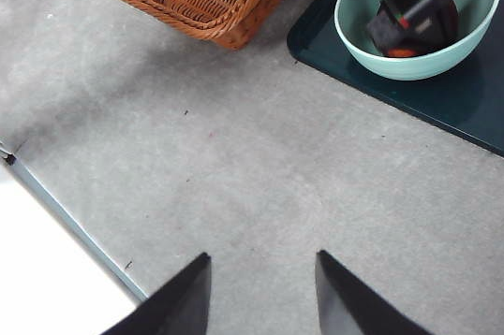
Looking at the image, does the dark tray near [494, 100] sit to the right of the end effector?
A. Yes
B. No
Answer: A
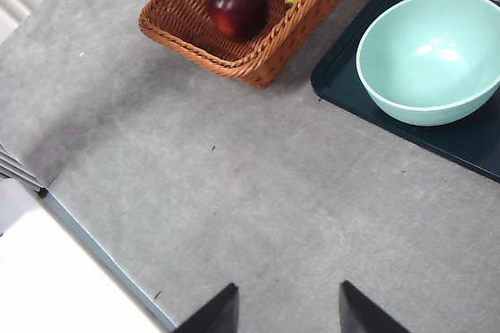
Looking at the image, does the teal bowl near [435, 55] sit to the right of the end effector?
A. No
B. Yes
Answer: B
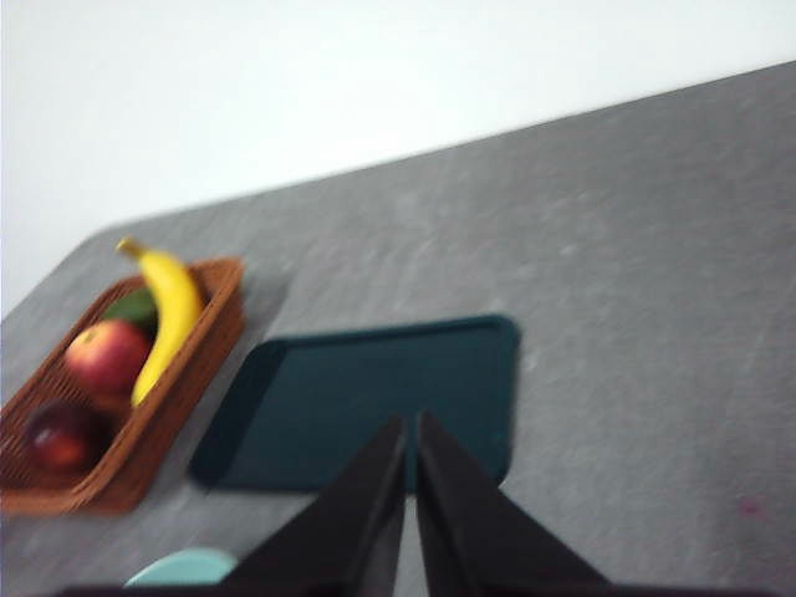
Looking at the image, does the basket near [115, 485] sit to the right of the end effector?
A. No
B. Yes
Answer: A
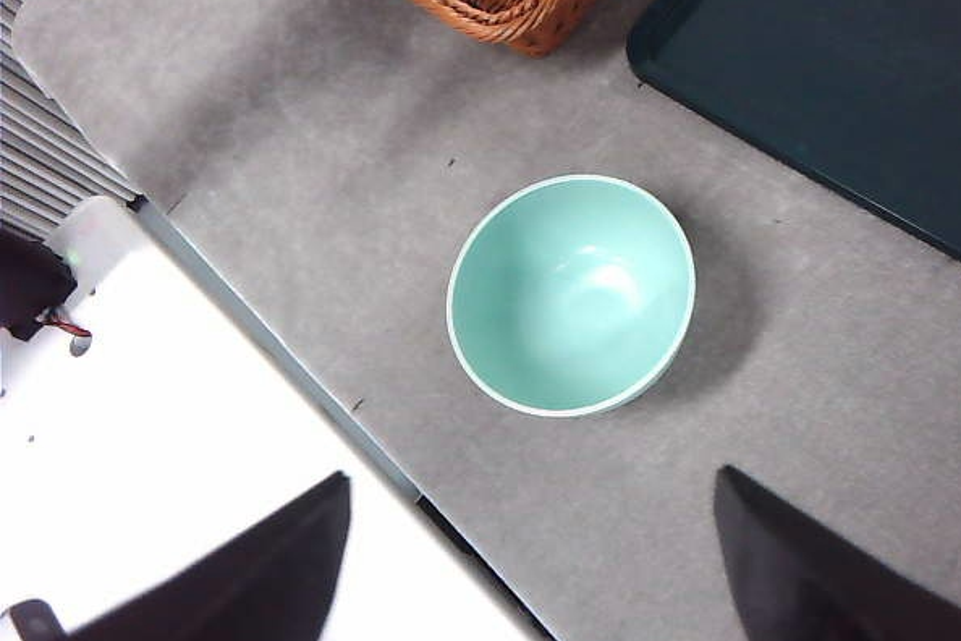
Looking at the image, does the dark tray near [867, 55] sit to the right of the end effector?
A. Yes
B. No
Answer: A
